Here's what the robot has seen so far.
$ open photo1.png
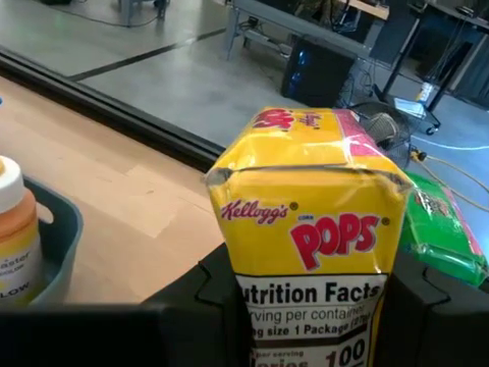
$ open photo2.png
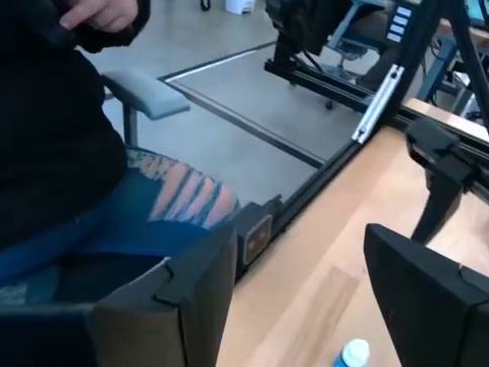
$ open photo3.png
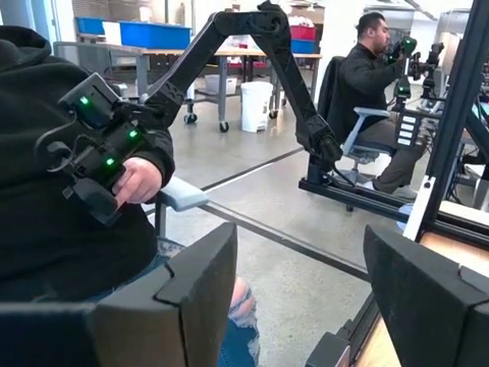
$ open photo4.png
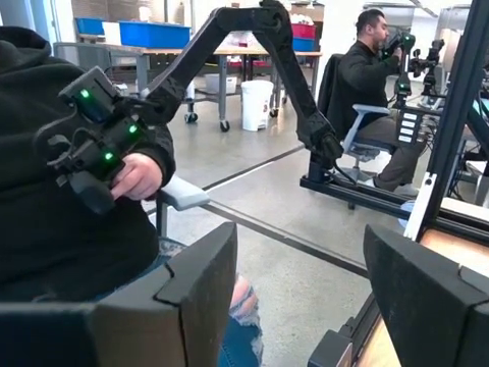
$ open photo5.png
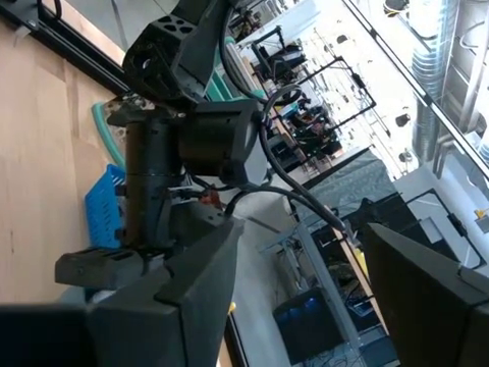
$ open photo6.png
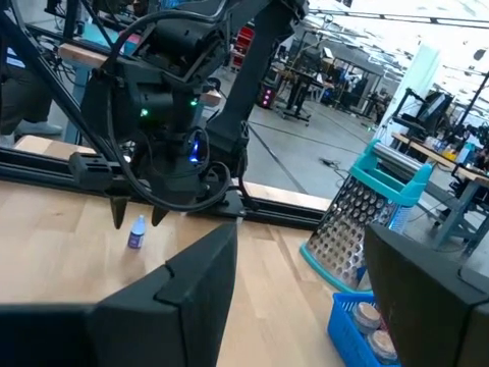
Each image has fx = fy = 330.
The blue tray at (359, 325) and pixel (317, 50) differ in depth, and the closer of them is the blue tray at (359, 325).
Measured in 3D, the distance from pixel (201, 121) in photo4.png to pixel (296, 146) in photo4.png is 5.3 feet.
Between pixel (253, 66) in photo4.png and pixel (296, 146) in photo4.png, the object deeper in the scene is pixel (253, 66) in photo4.png.
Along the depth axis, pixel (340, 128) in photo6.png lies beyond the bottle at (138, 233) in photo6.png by 15.0 feet.
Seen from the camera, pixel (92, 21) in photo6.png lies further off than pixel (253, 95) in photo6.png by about 4.5 feet.
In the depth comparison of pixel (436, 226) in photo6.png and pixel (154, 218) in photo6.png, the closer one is pixel (154, 218) in photo6.png.
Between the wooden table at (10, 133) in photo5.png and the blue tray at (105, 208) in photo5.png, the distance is 0.4 feet.
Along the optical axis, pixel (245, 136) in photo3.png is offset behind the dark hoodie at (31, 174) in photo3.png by 12.4 feet.
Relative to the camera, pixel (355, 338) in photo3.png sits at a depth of 1.2 feet.
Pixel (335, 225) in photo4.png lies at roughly 7.4 feet from the camera.
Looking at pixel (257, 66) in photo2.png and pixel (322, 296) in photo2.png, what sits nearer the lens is pixel (322, 296) in photo2.png.
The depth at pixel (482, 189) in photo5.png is 12.3 feet.
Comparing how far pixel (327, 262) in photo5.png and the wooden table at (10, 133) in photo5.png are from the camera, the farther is pixel (327, 262) in photo5.png.
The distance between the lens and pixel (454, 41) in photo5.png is 11.7 feet.
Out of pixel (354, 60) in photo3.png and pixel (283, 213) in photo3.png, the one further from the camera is pixel (283, 213) in photo3.png.
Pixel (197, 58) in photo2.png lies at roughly 9.5 feet from the camera.
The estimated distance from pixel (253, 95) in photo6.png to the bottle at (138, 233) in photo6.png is 0.9 feet.
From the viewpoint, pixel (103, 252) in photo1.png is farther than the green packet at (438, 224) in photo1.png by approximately 0.3 feet.
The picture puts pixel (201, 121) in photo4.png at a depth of 16.1 feet.
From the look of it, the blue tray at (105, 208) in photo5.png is 1.3 feet from the camera.
